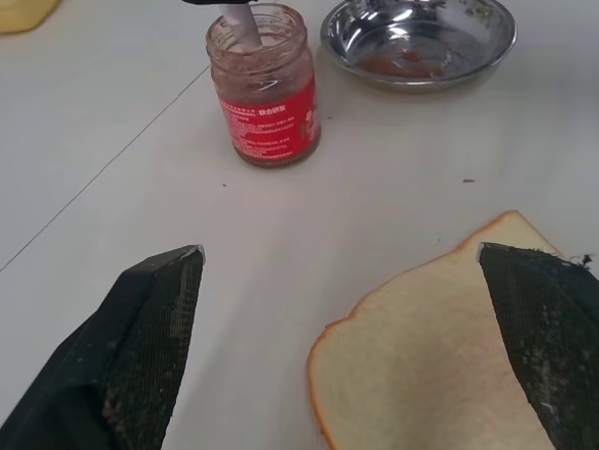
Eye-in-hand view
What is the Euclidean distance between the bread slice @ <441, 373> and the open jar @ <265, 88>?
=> Roughly 0.161 m.
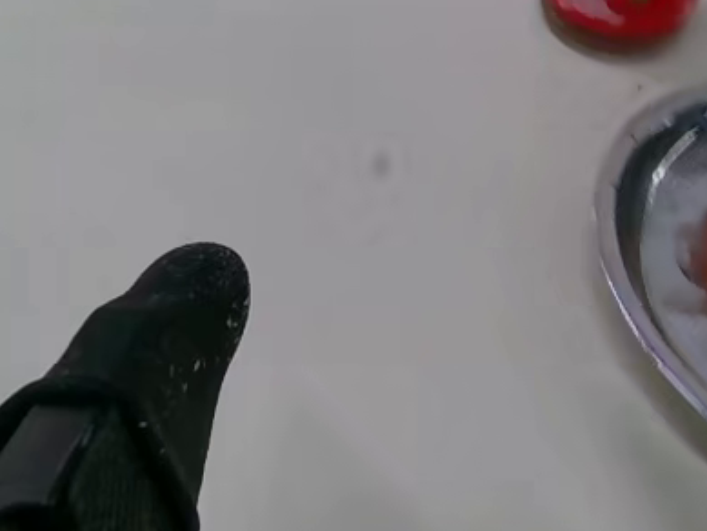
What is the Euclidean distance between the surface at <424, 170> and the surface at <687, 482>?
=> Roughly 0.123 m.
